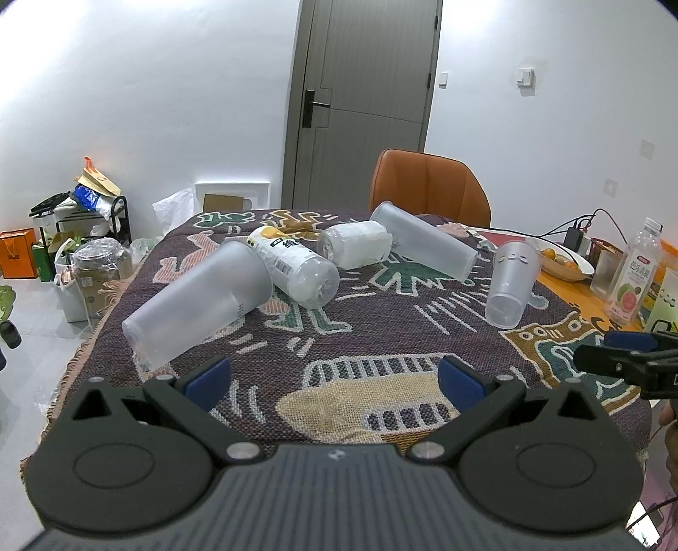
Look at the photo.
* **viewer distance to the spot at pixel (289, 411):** 0.237 m
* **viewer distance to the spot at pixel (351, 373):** 0.286 m
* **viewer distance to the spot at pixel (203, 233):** 0.525 m
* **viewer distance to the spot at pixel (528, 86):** 0.939 m
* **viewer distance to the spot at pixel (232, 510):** 0.041 m
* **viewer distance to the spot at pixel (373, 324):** 0.358 m
